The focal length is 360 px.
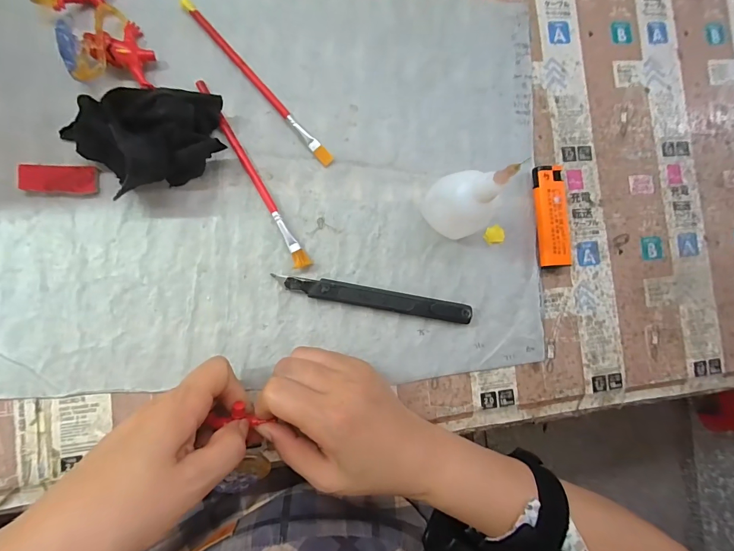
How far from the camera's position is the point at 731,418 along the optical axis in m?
1.022

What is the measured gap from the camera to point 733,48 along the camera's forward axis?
0.333 meters

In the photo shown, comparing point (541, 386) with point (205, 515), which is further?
point (205, 515)

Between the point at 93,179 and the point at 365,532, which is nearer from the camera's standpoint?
the point at 93,179

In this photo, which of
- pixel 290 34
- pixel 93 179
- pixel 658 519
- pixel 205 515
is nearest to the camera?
pixel 93 179

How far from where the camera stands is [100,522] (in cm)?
14.9

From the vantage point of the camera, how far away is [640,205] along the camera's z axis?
0.312 m

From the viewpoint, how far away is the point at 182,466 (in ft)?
0.565

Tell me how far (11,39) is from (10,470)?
0.281 meters

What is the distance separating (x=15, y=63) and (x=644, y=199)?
48.4 cm

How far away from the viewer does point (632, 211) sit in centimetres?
31.1

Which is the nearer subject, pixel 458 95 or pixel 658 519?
pixel 458 95

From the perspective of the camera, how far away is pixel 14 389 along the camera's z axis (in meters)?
0.231

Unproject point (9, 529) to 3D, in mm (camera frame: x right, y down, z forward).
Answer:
(-147, 105, 150)

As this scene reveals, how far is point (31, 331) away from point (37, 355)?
0.016m

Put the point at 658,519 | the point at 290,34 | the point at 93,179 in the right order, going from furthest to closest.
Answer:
the point at 658,519 > the point at 290,34 > the point at 93,179

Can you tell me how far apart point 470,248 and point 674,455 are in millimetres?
1200

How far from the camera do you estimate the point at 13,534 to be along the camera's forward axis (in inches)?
5.77

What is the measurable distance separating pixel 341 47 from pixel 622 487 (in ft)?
4.239

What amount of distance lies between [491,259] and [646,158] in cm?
16.9

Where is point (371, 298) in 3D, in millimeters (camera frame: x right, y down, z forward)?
(3, 17, 264)

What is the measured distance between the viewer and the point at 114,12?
0.813 feet

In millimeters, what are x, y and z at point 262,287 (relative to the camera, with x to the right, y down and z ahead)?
(-75, 9, 261)
